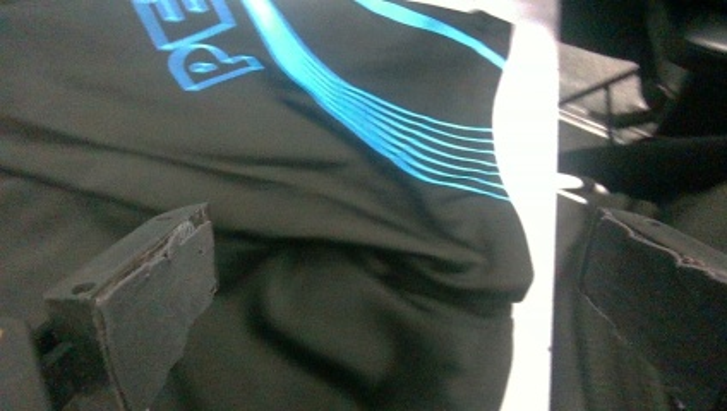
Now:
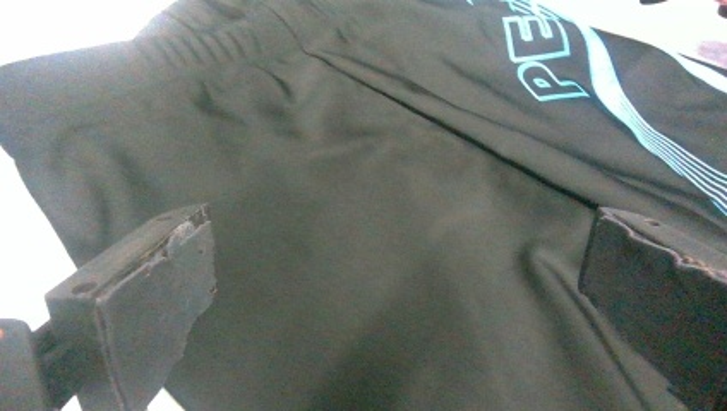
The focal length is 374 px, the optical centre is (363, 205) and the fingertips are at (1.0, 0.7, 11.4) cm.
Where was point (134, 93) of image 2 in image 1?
out of view
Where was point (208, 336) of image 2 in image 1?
out of view
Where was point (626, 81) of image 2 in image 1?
[307, 36]
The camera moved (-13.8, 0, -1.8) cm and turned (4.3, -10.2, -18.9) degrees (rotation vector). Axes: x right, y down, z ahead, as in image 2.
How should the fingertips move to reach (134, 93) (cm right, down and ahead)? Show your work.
Same point in image 1: out of view, so can't triangulate
Estimated depth ≈ 17.4 cm
Right of the camera ≈ -10.8 cm
Down from the camera ≈ -5.3 cm
From the fingertips = (right, down, depth) - fingertips = (-10.8, -5.3, 17.4) - (1.0, 0.7, 11.4) = (-11.8, -6.0, 6.0) cm
Between the fingers? no
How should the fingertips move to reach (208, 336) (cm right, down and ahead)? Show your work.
Same point in image 1: out of view, so can't triangulate
Estimated depth ≈ 12.9 cm
Right of the camera = (x - centre x) * depth / focal length = (208 - 363) * 12.9 / 374 = -5.3 cm
Down from the camera = (y - centre y) * depth / focal length = (336 - 205) * 12.9 / 374 = 4.5 cm
From the fingertips = (right, down, depth) - fingertips = (-5.3, 4.5, 12.9) - (1.0, 0.7, 11.4) = (-6.3, 3.8, 1.5) cm
Between the fingers? no
